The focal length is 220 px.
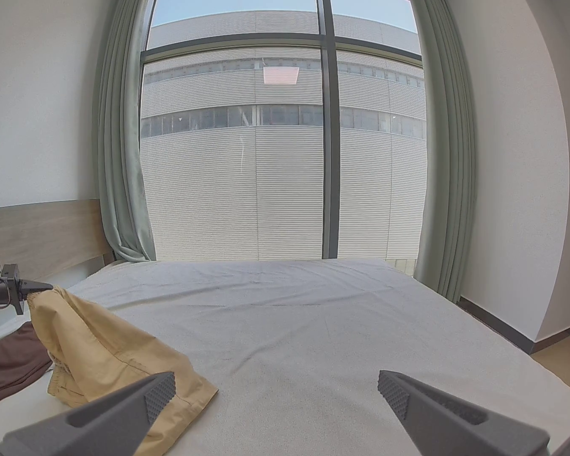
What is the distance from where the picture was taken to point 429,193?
4.553ft

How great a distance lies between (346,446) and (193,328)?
540mm

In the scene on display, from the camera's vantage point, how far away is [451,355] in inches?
17.29

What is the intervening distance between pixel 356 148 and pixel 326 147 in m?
0.208

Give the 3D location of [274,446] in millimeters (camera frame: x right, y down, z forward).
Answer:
(-14, 353, 249)

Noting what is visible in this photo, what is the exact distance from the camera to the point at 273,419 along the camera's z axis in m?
0.306

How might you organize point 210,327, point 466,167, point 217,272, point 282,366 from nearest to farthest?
point 282,366 < point 210,327 < point 217,272 < point 466,167

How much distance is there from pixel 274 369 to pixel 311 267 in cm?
85.2

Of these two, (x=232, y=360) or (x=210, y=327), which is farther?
(x=210, y=327)

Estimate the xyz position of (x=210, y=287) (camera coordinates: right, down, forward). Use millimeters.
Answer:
(-347, 265, 950)

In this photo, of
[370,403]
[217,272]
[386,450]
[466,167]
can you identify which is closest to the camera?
[386,450]

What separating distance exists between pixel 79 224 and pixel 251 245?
1183 millimetres

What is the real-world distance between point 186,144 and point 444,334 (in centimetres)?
177.9

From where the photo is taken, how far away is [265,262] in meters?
1.383

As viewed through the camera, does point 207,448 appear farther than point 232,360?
No

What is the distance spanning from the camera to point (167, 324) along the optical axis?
0.621 meters

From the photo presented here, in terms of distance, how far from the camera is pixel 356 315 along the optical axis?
2.282ft

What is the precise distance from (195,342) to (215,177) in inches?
48.03

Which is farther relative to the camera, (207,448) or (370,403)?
(370,403)

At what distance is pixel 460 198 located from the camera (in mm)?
1352

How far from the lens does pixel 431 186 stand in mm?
1376

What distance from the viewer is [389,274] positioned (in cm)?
111.1

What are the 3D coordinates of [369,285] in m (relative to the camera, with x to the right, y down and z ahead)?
(0.401, 0.260, 0.973)
